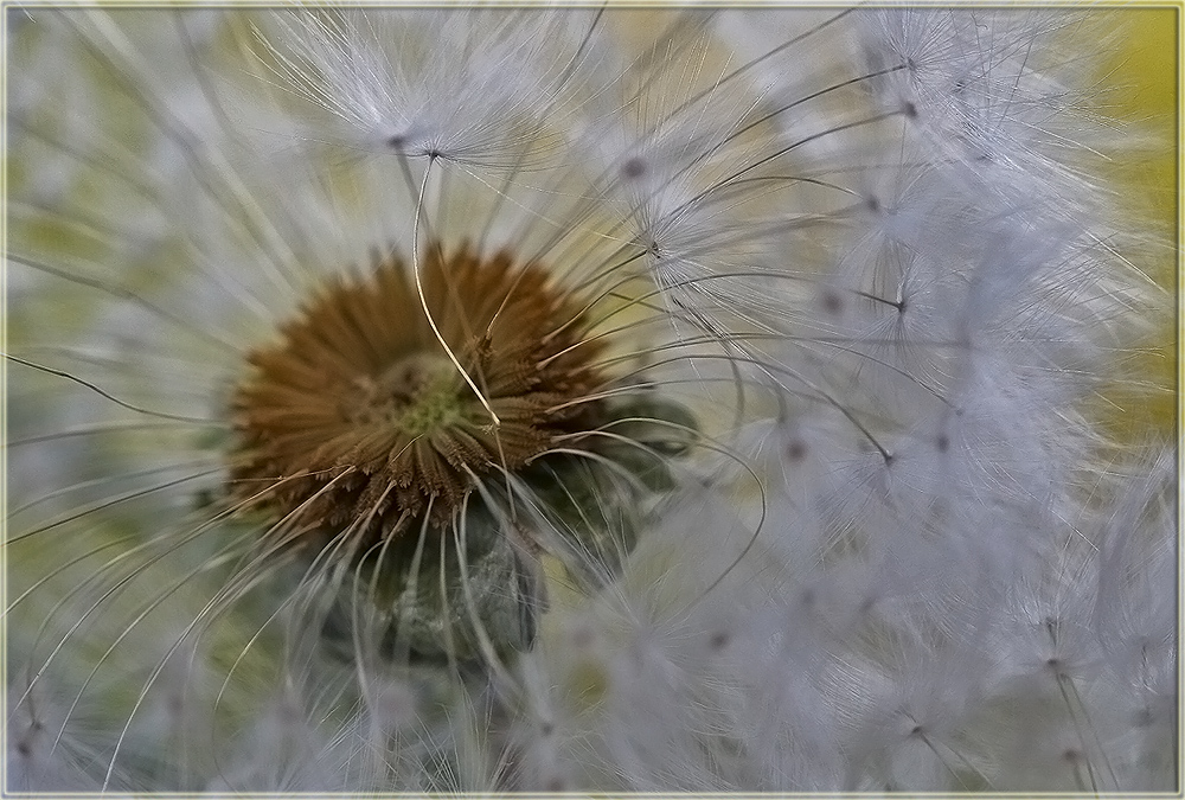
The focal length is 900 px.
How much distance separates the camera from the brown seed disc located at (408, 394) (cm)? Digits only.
3.3
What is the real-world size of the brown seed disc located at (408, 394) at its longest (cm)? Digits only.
1.4
